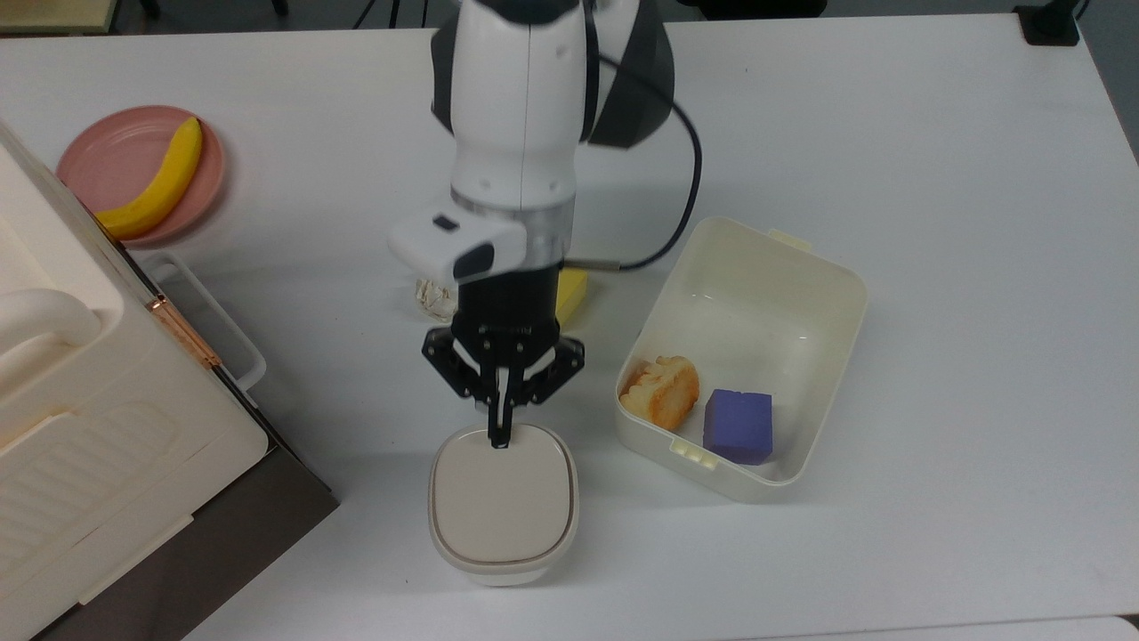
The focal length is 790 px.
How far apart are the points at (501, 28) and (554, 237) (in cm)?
14.2
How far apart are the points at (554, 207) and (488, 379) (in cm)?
16.3
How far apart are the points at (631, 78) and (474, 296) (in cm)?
19.2
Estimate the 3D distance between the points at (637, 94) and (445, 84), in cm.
13.7
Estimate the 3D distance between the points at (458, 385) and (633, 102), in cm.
25.6
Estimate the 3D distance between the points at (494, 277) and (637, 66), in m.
0.182
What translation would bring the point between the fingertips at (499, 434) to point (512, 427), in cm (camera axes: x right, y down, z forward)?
1.1, -0.7, -1.3
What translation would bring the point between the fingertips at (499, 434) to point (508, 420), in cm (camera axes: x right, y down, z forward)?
0.9, -1.4, -2.2
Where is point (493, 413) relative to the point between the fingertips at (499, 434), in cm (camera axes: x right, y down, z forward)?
-0.3, -2.0, -2.6
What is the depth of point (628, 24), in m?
0.571
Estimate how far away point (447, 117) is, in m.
0.553
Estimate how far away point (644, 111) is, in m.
0.579
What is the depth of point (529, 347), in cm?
61.2
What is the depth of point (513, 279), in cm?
55.2
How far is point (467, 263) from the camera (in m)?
0.512
